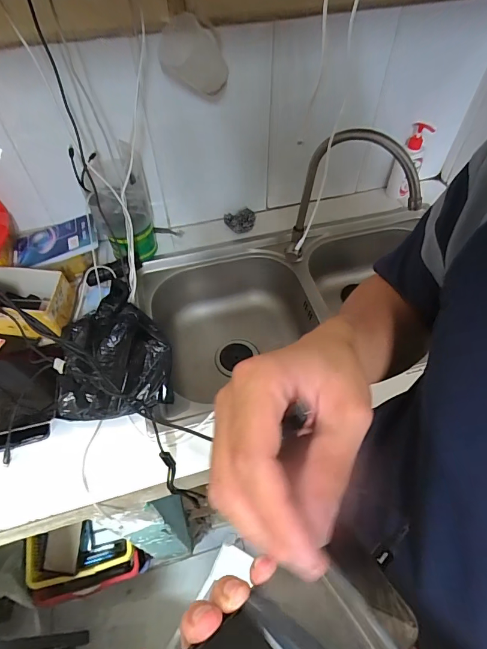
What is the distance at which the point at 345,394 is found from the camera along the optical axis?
195mm

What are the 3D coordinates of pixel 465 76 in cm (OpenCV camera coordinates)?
(45.6, -50.9, 78.3)

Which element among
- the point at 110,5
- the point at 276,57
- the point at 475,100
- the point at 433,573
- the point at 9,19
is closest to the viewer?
the point at 433,573

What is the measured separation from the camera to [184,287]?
89.4 centimetres

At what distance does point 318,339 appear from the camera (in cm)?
23.7

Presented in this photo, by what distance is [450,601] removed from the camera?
253 millimetres

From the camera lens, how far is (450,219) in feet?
0.99

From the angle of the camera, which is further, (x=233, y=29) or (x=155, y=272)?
(x=155, y=272)

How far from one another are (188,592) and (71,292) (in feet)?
3.34

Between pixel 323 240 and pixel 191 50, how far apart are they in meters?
0.48

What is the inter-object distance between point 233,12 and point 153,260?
0.47 m

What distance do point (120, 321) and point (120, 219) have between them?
0.20 metres

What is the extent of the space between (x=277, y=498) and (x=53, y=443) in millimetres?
578

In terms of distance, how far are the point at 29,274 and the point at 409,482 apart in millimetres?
707

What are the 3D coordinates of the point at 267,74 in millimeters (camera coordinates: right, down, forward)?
(47, -495, 755)

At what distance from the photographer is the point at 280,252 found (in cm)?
86.9

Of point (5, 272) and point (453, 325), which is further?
point (5, 272)

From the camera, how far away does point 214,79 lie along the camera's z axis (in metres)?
0.61

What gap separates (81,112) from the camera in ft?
2.08

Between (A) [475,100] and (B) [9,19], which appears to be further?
(A) [475,100]

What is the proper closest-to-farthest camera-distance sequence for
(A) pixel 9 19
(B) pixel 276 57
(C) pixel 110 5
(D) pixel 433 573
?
(D) pixel 433 573 → (A) pixel 9 19 → (C) pixel 110 5 → (B) pixel 276 57

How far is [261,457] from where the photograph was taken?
0.16 metres

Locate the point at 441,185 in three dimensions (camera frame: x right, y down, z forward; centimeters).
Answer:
(51.1, -35.9, 98.3)
